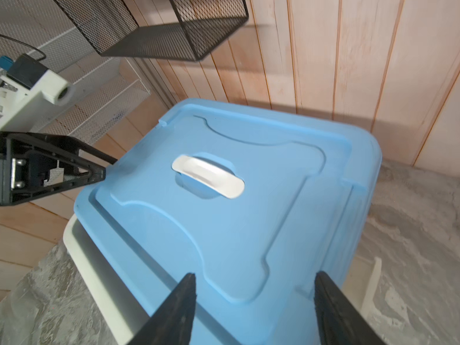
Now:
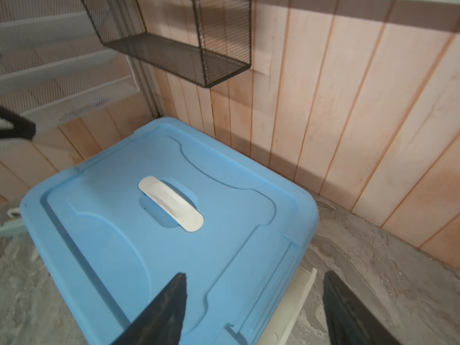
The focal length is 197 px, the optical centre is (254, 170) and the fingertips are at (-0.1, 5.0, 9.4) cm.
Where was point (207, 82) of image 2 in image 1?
[199, 54]
